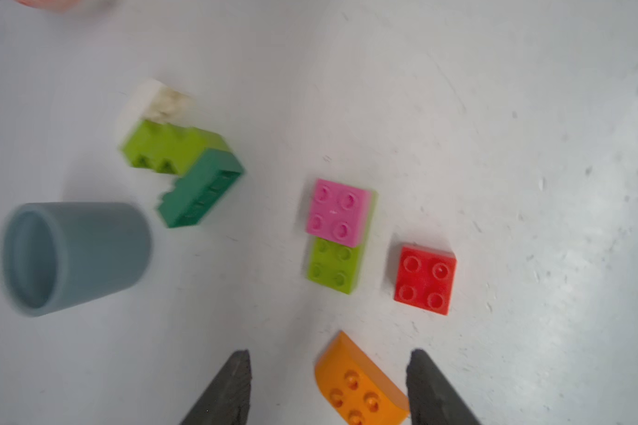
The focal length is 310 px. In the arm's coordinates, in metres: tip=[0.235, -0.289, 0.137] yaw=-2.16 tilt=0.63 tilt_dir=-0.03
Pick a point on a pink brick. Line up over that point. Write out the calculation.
Pink brick: at (338, 211)
Spot straight below the gripper: (377, 275)
Gap right in the image ≈ -0.017 m
Gap up in the image ≈ 0.039 m
Image right, in the arm's axes = (cos(yaw), sin(yaw)) = (cos(-2.16), sin(-2.16)) = (-0.556, -0.831)
Image up, in the arm's axes = (-sin(yaw), cos(yaw)) = (0.831, -0.556)
Move = gap right × image right + gap up × image up = -0.017 × (-0.556, -0.831) + 0.039 × (0.831, -0.556) = (0.042, -0.008) m
Target = tip + move = (0.235, -0.289) + (0.042, -0.008) = (0.277, -0.297) m
Distance to move = √(0.042² + (-0.008)²) = 0.043 m
Lined up before the move (within 0.02 m)? 0.043 ≥ 0.02, so no
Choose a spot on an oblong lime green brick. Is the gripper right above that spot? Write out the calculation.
Oblong lime green brick: at (334, 271)
Spot straight below the gripper: (377, 275)
Gap right in the image ≈ -0.023 m
Gap up in the image ≈ 0.004 m
Image right, in the arm's axes = (cos(yaw), sin(yaw)) = (cos(-2.16), sin(-2.16)) = (-0.556, -0.831)
Image up, in the arm's axes = (-sin(yaw), cos(yaw)) = (0.831, -0.556)
Move = gap right × image right + gap up × image up = -0.023 × (-0.556, -0.831) + 0.004 × (0.831, -0.556) = (0.016, 0.017) m
Target = tip + move = (0.235, -0.289) + (0.016, 0.017) = (0.251, -0.272) m
Distance to move = √(0.016² + 0.017²) = 0.023 m
Lined up (within 0.02 m)? 0.023 ≥ 0.02, so no
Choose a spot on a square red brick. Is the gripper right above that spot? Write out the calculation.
Square red brick: at (424, 279)
Spot straight below the gripper: (377, 275)
Gap right in the image ≈ 0.029 m
Gap up in the image ≈ 0.005 m
Image right, in the arm's axes = (cos(yaw), sin(yaw)) = (cos(-2.16), sin(-2.16)) = (-0.556, -0.831)
Image up, in the arm's axes = (-sin(yaw), cos(yaw)) = (0.831, -0.556)
Move = gap right × image right + gap up × image up = 0.029 × (-0.556, -0.831) + 0.005 × (0.831, -0.556) = (-0.012, -0.027) m
Target = tip + move = (0.235, -0.289) + (-0.012, -0.027) = (0.223, -0.316) m
Distance to move = √((-0.012)² + (-0.027)²) = 0.030 m
Lined up (within 0.02 m)? 0.030 ≥ 0.02, so no
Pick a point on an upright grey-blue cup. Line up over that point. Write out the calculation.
Upright grey-blue cup: at (71, 257)
Spot straight below the gripper: (377, 275)
Gap right in the image ≈ -0.202 m
Gap up in the image ≈ 0.008 m
Image right, in the arm's axes = (cos(yaw), sin(yaw)) = (cos(-2.16), sin(-2.16)) = (-0.556, -0.831)
Image up, in the arm's axes = (-sin(yaw), cos(yaw)) = (0.831, -0.556)
Move = gap right × image right + gap up × image up = -0.202 × (-0.556, -0.831) + 0.008 × (0.831, -0.556) = (0.119, 0.163) m
Target = tip + move = (0.235, -0.289) + (0.119, 0.163) = (0.354, -0.126) m
Distance to move = √(0.119² + 0.163²) = 0.202 m
Lined up before the move (within 0.02 m)? 0.202 ≥ 0.02, so no
